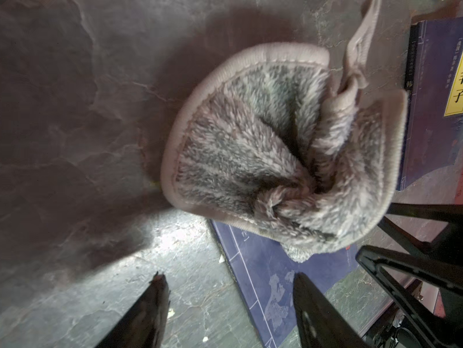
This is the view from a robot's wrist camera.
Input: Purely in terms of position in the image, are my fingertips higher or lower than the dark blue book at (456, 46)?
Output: Lower
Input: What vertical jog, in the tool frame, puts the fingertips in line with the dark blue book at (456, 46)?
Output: Up: 0.108 m
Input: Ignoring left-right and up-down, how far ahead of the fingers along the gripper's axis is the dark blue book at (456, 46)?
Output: 0.205 m
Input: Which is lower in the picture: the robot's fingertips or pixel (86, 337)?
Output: Pixel (86, 337)
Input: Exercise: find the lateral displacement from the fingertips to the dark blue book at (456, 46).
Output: Right: 0.266 m
